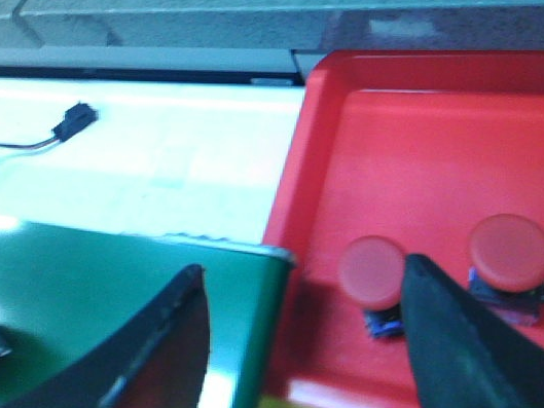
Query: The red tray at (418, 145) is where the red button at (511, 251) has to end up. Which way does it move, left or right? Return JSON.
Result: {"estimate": "left"}
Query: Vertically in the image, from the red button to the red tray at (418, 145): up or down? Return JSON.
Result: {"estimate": "up"}
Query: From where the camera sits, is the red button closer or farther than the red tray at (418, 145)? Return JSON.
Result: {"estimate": "closer"}
